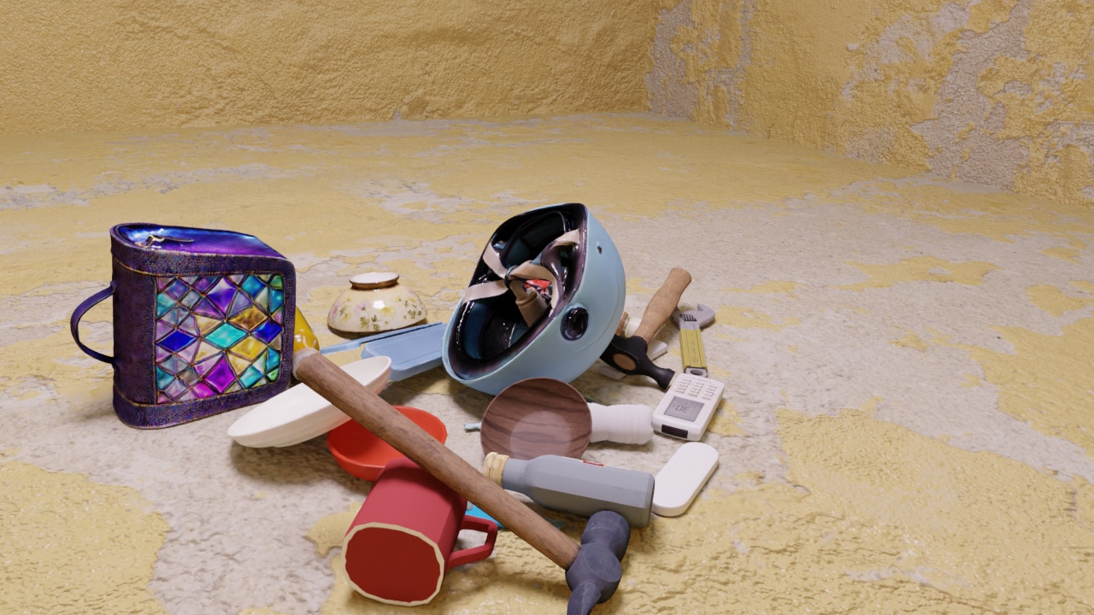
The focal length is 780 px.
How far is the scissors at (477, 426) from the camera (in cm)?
91.6
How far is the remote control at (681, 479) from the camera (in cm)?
81.6
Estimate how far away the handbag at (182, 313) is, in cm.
89.2
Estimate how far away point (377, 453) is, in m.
0.796
